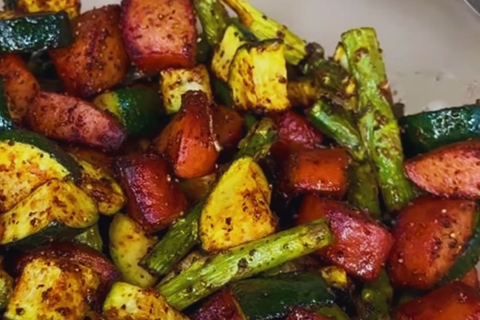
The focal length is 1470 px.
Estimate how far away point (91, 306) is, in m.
0.374
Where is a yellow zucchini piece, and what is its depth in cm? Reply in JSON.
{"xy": [19, 164], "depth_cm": 38.6}
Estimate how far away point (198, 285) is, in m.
0.385
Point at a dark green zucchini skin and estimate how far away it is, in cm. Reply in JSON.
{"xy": [17, 33], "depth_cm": 41.5}
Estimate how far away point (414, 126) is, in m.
0.432
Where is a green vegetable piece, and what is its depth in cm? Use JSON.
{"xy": [377, 117], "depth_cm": 43.3}
